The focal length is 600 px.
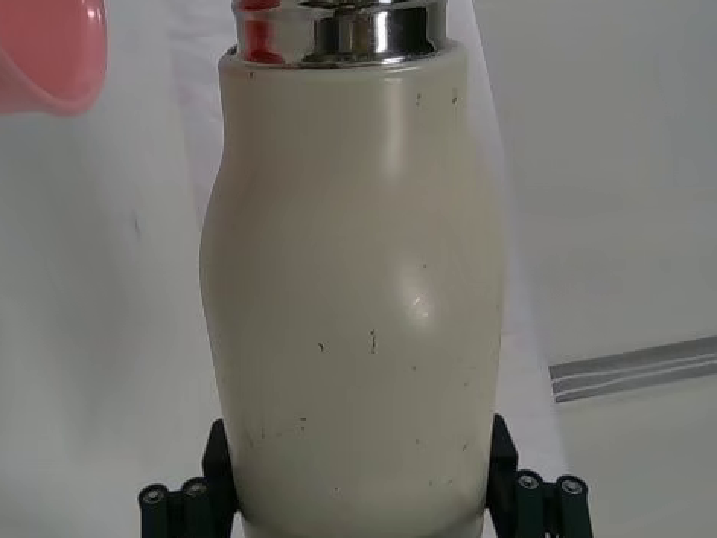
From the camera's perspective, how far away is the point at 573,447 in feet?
2.715

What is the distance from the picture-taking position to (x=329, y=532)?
0.477 feet

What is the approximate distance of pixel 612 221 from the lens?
2.702 ft

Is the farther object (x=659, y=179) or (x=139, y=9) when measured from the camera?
(x=659, y=179)

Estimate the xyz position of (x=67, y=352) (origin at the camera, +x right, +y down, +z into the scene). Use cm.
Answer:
(-12.9, 3.7, 26.3)

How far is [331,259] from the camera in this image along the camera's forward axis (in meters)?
0.118

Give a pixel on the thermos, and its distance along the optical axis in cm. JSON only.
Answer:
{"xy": [361, 308], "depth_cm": 12.1}

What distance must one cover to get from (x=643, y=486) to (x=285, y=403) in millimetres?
827

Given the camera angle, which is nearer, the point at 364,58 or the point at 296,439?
the point at 364,58

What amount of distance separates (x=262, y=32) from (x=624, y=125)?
804mm

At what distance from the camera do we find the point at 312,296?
121mm

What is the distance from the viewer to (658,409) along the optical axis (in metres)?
0.822

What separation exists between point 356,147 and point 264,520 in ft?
0.319

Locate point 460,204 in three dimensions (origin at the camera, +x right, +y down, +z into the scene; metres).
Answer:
(0.021, -0.013, 0.124)

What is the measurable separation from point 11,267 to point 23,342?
30 millimetres

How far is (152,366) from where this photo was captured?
36.9 cm

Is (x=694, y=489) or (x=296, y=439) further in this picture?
(x=694, y=489)

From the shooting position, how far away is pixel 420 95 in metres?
0.111
